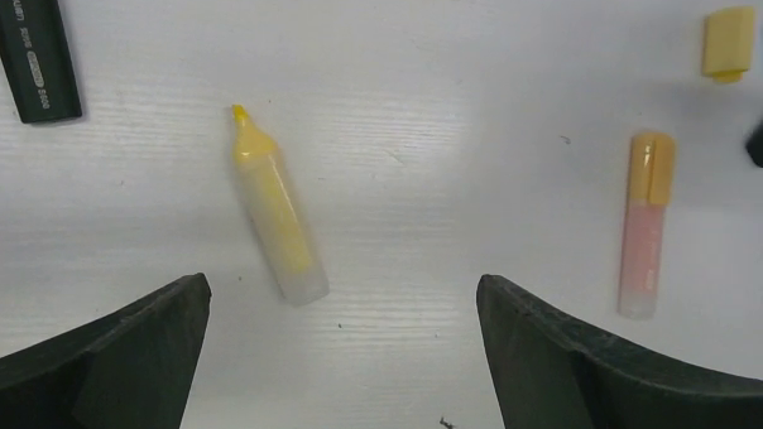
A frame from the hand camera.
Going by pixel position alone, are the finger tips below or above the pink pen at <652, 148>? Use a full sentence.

The finger tips appear below the pink pen at <652, 148> in the photo.

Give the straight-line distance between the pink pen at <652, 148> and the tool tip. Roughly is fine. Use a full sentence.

The gap from the gripper tips to the pink pen at <652, 148> is around 24 centimetres.

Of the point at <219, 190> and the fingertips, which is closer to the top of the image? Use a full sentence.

The point at <219, 190> is nearer the top of the image than the fingertips.

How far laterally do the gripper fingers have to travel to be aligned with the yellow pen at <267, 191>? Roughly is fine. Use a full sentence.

The arm's lateral step to align the jaws with the yellow pen at <267, 191> is 4 centimetres left.

